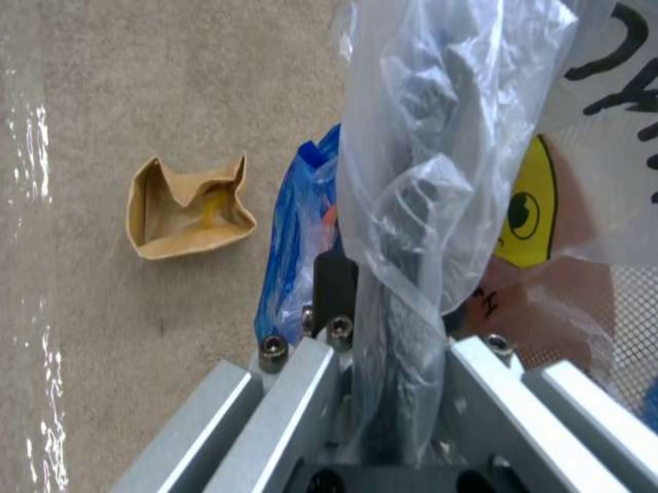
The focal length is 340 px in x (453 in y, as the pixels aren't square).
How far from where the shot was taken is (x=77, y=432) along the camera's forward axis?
0.35 meters

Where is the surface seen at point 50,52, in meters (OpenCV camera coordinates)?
(-0.375, -0.196, 0.447)

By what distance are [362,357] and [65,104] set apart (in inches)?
20.47

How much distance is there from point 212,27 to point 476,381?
592mm

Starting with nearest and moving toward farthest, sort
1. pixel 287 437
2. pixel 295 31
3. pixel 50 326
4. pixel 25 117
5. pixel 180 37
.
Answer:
pixel 287 437 < pixel 50 326 < pixel 25 117 < pixel 180 37 < pixel 295 31

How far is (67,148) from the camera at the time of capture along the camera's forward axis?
1.386ft

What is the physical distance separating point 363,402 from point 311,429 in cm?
1.9

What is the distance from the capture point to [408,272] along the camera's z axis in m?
0.08

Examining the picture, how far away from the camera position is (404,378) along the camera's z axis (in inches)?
3.41

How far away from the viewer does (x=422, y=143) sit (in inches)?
3.09

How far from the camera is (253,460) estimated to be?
2.53 inches

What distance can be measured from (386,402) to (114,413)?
0.40 metres

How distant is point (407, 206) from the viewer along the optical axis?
0.08 metres

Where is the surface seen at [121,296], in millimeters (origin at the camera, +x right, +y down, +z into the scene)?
(-250, 46, 401)

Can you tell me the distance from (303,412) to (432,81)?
6.3 centimetres

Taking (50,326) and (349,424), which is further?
(50,326)

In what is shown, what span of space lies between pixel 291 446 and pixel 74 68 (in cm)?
55.3

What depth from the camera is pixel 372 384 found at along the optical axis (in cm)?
9.0

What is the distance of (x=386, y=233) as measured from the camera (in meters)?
0.08

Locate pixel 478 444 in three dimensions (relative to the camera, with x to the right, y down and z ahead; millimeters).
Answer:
(37, 36, 81)

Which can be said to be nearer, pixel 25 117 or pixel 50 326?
pixel 50 326

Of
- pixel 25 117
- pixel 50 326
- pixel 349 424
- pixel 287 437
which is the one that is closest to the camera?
pixel 287 437

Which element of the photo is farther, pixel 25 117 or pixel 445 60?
pixel 25 117
